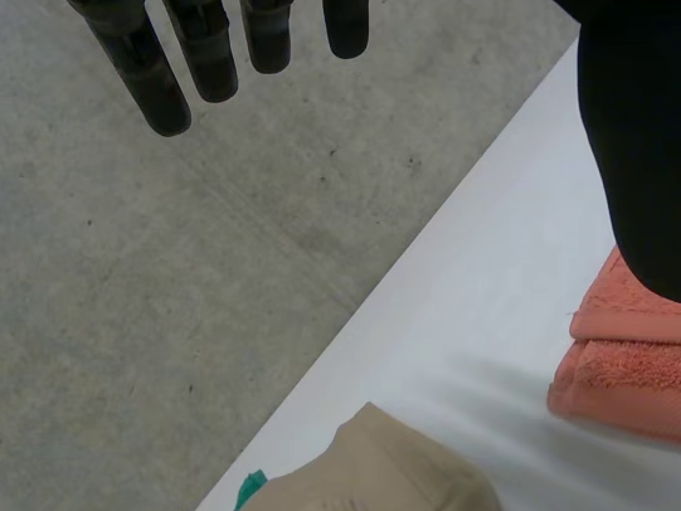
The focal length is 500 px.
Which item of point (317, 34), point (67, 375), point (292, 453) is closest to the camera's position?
point (292, 453)

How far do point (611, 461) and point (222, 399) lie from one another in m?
0.491

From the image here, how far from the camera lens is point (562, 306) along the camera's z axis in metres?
0.314

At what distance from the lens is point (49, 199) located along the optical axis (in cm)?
57.0

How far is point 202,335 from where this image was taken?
61.4 centimetres

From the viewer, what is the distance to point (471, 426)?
303mm

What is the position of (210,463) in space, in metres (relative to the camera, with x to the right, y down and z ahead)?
(-0.157, 0.253, 0.612)

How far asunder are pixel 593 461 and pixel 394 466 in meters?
0.132

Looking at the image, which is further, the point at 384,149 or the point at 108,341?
the point at 384,149

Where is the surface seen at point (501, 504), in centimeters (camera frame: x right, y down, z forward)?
(8.0, 12.4, 24.4)

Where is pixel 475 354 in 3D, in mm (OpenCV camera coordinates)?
(97, 71, 355)

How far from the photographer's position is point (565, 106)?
590 mm

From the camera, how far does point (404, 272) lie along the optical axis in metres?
0.626

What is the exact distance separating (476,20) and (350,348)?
539mm

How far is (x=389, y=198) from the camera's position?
69.4cm

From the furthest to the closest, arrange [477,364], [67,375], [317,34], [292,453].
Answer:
[317,34]
[67,375]
[292,453]
[477,364]

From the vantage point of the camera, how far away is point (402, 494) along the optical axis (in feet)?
0.950

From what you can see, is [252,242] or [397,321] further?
[252,242]

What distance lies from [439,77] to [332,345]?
42.2 cm

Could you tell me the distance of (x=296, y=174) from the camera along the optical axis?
65.5cm

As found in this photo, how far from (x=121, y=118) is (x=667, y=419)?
0.606 meters

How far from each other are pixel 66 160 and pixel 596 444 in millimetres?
592

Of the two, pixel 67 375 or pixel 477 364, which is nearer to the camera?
pixel 477 364
